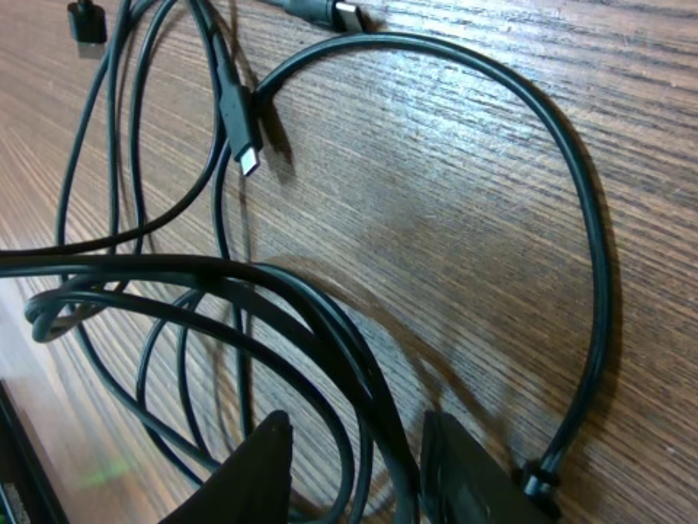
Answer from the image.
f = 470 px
**Question:** To shift a zoomed-in viewing window from the small plug at (82,28) over to the silver connector at (249,155), would the window move left or right?
**Answer:** Right.

**Question:** Between the small plug at (82,28) and the silver connector at (249,155), which has the smaller pixel column number, counting from the image's left edge: the silver connector at (249,155) or the small plug at (82,28)?
**Answer:** The small plug.

